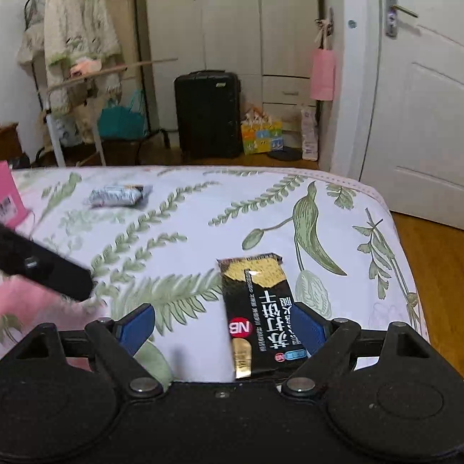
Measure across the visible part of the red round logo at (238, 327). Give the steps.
Actual size ≈ 1.6 cm
Endpoints: (229, 327), (252, 327)
Size in pixels = 252 − 229 = 23 px
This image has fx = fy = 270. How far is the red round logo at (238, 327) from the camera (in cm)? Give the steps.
Depth = focal length × actual size / size in pixels = 270 × 1.6 / 23 = 18.8 cm
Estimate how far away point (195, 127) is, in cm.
147.7
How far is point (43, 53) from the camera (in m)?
1.166
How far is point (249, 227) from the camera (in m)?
0.293
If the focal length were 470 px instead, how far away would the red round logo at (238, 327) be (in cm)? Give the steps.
Depth = focal length × actual size / size in pixels = 470 × 1.6 / 23 = 32.7 cm
